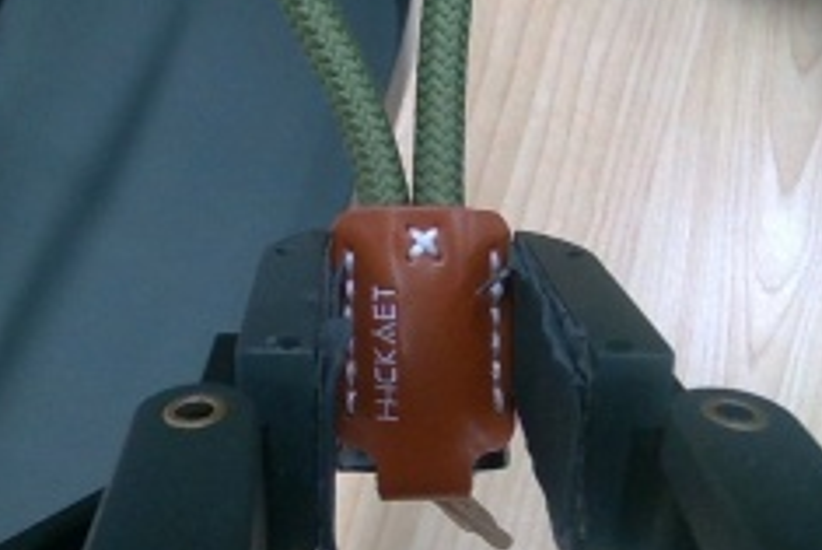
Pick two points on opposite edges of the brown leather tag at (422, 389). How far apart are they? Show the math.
Physical span: about 3.6 cm
Endpoints: (419, 207), (424, 494)
Span in pixels = sqrt((424 - 419)^2 + (494 - 207)^2) = 287 px
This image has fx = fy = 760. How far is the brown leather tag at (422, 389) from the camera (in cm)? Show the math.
Distance = focal length * physical span / span in pixels = 760 * 3.6 / 287 = 9.5 cm
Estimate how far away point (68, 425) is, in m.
0.257
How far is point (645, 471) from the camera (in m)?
0.080
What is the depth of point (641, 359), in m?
0.077
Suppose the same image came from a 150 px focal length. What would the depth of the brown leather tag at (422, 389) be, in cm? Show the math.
Distance = focal length * physical span / span in pixels = 150 * 3.6 / 287 = 1.9 cm
